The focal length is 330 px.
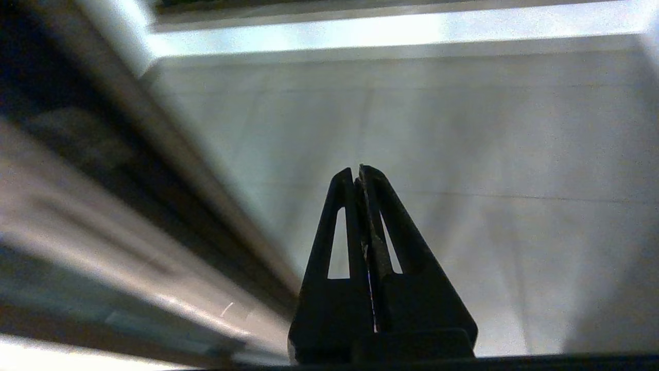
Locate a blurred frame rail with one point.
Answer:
[155,205]

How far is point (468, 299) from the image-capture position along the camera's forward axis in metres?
0.992
